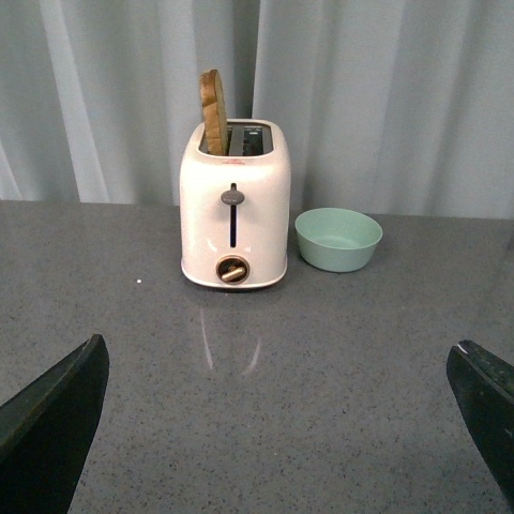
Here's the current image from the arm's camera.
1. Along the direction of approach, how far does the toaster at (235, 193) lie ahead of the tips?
The toaster at (235, 193): 0.341 m.
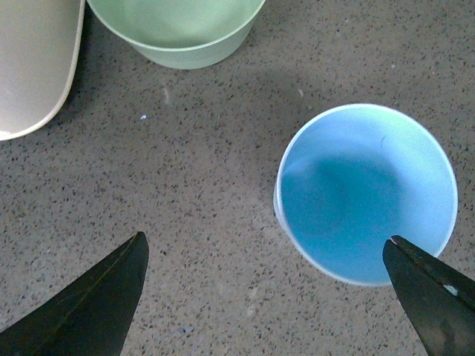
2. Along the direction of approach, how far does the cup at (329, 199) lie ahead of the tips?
The cup at (329, 199): 0.093 m.
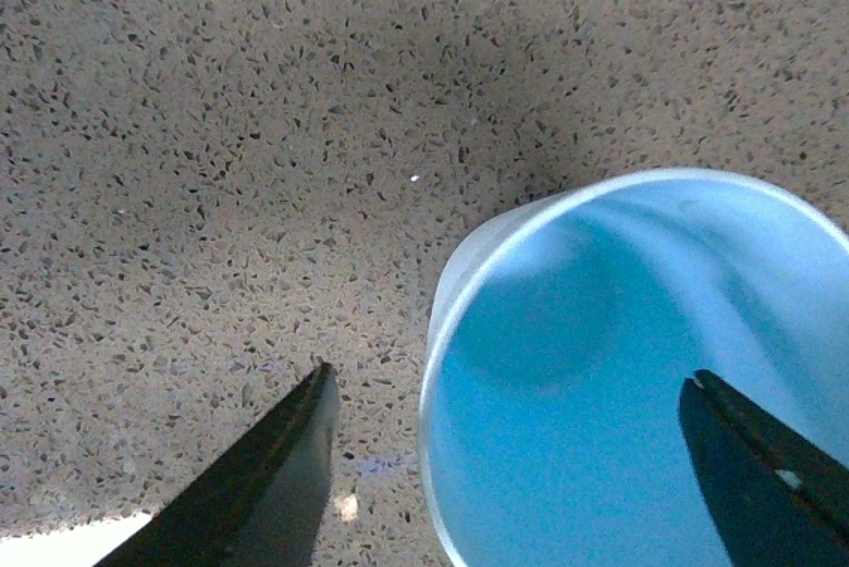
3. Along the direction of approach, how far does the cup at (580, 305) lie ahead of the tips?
The cup at (580, 305): 0.061 m.
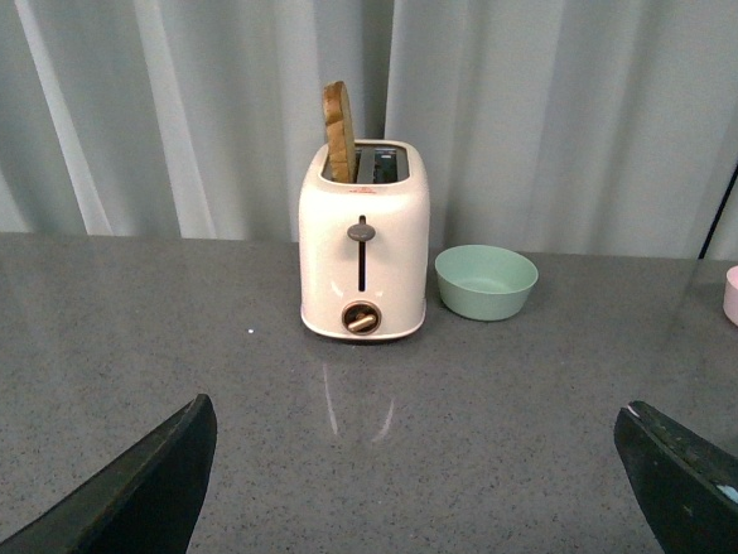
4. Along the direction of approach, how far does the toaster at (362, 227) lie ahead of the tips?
The toaster at (362, 227): 0.338 m.
